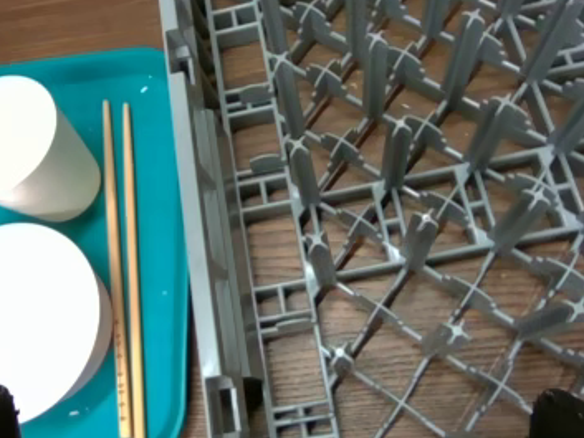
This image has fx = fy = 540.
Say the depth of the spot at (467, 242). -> 0.332 m, roughly.
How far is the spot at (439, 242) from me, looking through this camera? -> That's 0.334 m.
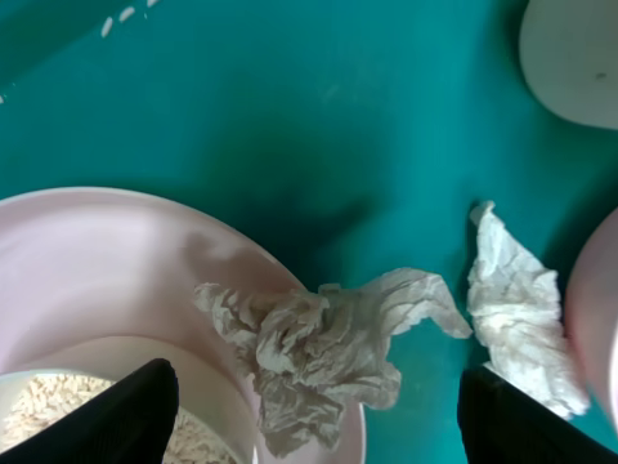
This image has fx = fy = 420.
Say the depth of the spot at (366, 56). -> 0.147 m, roughly.
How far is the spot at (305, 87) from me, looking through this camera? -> That's 0.150 m.
